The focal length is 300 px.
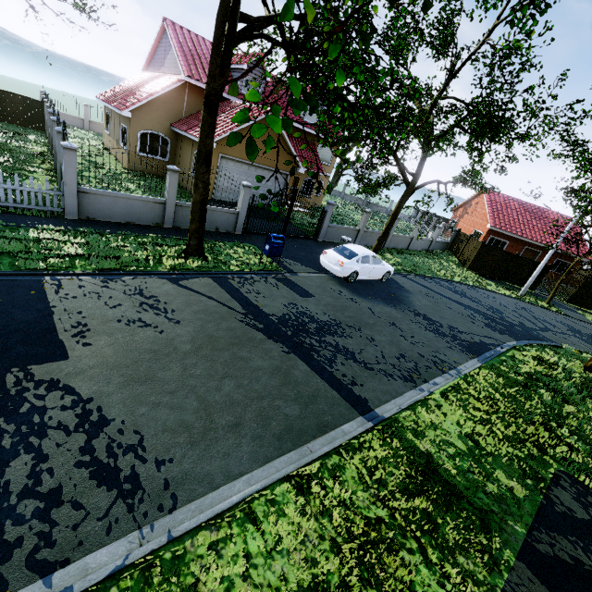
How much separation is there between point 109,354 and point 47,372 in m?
0.97

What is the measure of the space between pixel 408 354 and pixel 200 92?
69.3 feet

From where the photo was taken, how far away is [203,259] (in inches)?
433

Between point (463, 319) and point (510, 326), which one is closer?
point (463, 319)

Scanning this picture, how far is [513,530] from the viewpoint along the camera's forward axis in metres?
5.03

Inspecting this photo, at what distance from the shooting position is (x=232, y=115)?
17.6 metres

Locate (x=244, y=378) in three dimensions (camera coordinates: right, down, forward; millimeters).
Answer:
(-1112, 1793, 6410)

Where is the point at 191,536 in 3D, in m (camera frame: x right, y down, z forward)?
(-1.33, 3.04, 3.74)

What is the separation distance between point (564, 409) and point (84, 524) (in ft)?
40.7

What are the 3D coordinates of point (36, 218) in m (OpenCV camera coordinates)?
(-8.59, -2.56, 9.80)

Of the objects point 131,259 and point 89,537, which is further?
point 131,259

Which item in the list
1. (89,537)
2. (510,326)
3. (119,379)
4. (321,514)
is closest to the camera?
(89,537)

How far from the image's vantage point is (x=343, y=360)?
8156 mm

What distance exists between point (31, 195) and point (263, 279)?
8.14 meters

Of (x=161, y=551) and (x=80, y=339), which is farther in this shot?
(x=80, y=339)

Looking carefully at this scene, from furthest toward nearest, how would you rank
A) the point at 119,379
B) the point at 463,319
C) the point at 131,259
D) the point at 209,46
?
1. the point at 209,46
2. the point at 463,319
3. the point at 131,259
4. the point at 119,379

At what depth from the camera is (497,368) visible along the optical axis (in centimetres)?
1066

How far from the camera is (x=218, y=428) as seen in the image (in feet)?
17.0

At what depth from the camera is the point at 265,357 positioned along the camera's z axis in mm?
7242

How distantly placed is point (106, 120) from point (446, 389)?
30503 millimetres

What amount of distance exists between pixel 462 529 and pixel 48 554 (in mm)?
5699

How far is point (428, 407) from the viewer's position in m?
7.36

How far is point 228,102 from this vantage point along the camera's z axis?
66.1 ft
